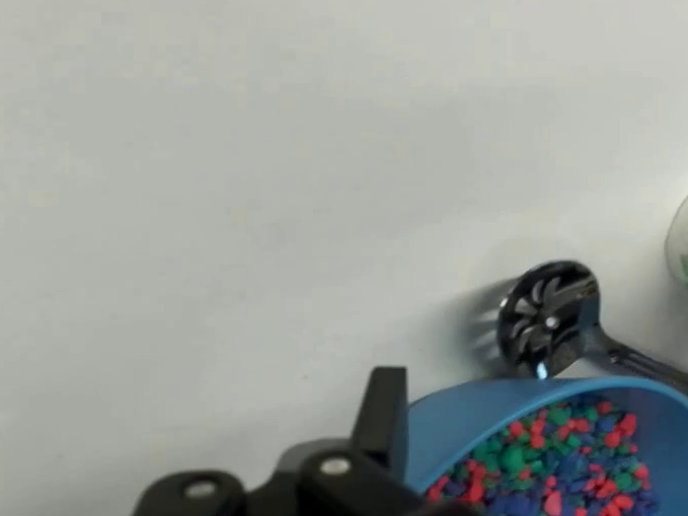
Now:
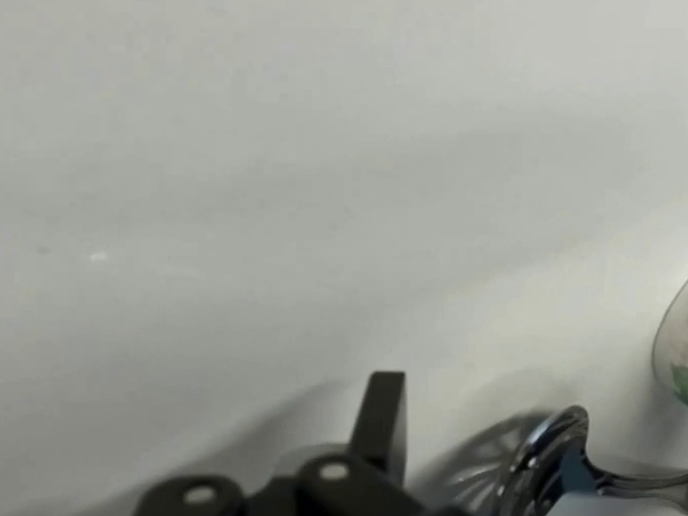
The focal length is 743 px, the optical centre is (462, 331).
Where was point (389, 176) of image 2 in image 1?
[419, 44]
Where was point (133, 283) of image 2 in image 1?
[236, 93]
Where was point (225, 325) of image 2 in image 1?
[297, 138]
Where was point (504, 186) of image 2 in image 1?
[513, 67]
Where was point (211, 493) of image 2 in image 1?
on the gripper
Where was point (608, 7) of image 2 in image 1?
out of view
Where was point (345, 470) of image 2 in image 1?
on the gripper
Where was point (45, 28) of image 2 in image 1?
out of view
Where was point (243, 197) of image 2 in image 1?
[311, 43]
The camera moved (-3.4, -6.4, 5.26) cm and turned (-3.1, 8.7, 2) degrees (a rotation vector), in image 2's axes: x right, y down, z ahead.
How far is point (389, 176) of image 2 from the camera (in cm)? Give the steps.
Match in image 1: (419, 44)
Lens distortion: small
Without the rotation = (419, 44) rotated by (3.1, -8.7, -2) degrees = (290, -6)
Disparity in y = -6 - 176 = -182 px
Pixels from centre = -6 - 331 = -337 px
Depth = (focal length * move down - pixels from centre * move ahead) / disparity = (743 * (-6.4) - (-337) * 5.26) / (-182) = (-4755.2 - (-1772.62)) / (-182) = -2982.58 / (-182) = 16.4 cm
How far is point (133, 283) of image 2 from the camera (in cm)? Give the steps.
Match in image 1: (236, 93)
Lens distortion: small
Without the rotation = (236, 93) rotated by (3.1, -8.7, -2) degrees = (90, 42)
Disparity in y = 42 - 283 = -241 px
Pixels from centre = 42 - 331 = -289 px
Depth = (focal length * move down - pixels from centre * move ahead) / disparity = (743 * (-6.4) - (-289) * 5.26) / (-241) = (-4755.2 - (-1520.14)) / (-241) = -3235.06 / (-241) = 13.4 cm
